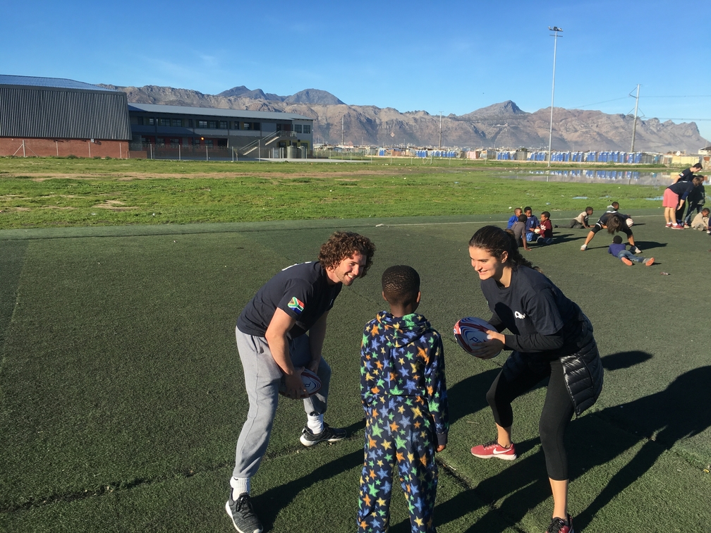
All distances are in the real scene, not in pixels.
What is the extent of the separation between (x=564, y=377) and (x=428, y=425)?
1.03 m

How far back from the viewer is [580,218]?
14.5m

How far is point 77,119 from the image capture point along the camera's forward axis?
59.9 metres

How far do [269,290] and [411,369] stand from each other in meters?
1.06

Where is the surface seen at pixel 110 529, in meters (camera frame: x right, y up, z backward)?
(-1.38, -1.47, -3.03)

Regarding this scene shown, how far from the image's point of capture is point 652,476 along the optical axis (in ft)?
12.0

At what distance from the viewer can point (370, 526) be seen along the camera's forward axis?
9.23ft

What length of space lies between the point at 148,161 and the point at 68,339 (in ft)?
160

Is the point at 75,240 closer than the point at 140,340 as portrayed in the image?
No

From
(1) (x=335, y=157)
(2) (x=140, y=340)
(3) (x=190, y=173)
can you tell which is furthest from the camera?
(1) (x=335, y=157)

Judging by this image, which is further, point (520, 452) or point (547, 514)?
point (520, 452)

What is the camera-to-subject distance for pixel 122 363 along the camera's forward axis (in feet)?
17.2

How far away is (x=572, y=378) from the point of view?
126 inches

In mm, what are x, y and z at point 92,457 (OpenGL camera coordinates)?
(-1805, -1307, -3703)

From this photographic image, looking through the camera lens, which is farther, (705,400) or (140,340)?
(140,340)

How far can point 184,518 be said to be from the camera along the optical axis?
315 centimetres

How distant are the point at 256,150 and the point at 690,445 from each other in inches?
2861

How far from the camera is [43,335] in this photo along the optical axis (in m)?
5.89

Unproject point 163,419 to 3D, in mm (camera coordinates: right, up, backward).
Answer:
(-1506, -1201, -4250)

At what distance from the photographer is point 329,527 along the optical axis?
3125 mm

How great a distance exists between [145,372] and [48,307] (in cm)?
260

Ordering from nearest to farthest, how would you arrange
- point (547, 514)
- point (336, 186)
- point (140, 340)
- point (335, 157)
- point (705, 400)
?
point (547, 514) < point (705, 400) < point (140, 340) < point (336, 186) < point (335, 157)

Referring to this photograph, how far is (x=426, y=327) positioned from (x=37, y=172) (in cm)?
3617
